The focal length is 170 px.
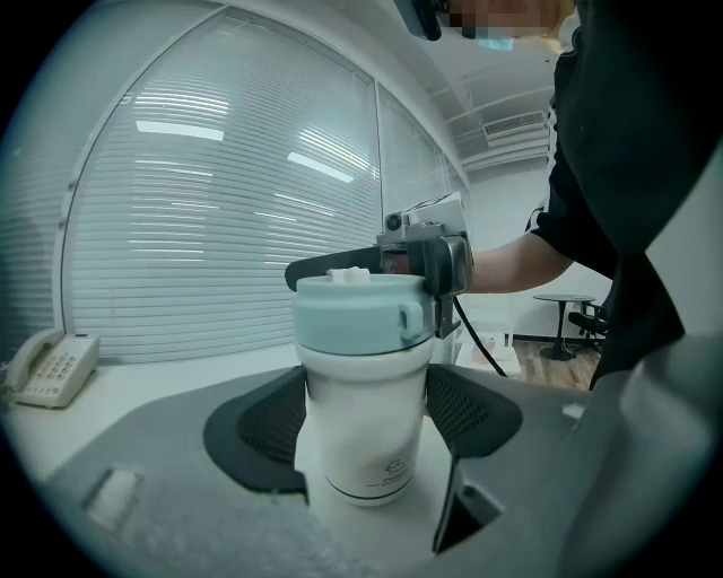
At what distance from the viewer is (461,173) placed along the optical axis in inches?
77.24

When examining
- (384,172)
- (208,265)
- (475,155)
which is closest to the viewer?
(208,265)

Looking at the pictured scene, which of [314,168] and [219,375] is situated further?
[314,168]

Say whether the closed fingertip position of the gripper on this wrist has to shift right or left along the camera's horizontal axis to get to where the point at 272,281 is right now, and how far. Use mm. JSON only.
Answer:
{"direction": "left", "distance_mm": 273}

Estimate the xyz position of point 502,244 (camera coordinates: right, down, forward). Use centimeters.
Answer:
(203.9, -63.6, 206.6)

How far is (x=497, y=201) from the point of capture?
206.5cm

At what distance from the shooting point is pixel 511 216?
1953mm

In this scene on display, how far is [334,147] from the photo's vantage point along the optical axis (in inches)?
23.31

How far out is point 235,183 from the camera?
0.37 m

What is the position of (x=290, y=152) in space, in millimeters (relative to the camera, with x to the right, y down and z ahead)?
(-251, -467, 473)

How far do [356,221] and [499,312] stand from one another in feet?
4.48

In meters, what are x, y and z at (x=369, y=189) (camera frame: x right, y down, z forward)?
(0.030, -0.463, 0.734)

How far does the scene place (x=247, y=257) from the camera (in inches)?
16.29

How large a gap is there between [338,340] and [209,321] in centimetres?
47.5

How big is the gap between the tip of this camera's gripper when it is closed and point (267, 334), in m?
0.46

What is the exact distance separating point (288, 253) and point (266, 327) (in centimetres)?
23.4

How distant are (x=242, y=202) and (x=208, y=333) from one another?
366 mm

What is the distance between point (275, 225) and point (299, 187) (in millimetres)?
164

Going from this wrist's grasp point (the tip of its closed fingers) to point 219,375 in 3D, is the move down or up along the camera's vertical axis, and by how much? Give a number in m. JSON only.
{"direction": "down", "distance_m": 0.158}

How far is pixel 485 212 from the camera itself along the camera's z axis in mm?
2199

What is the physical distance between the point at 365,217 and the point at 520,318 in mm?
2739

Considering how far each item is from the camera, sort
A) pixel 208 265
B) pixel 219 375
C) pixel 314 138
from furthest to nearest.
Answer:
pixel 314 138
pixel 208 265
pixel 219 375

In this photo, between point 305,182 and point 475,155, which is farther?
point 475,155

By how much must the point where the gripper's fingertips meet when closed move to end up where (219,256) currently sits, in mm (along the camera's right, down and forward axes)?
(-381, -133, 252)

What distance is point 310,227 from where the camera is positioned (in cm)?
54.2

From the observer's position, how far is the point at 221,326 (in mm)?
365

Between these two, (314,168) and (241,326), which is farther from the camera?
(314,168)
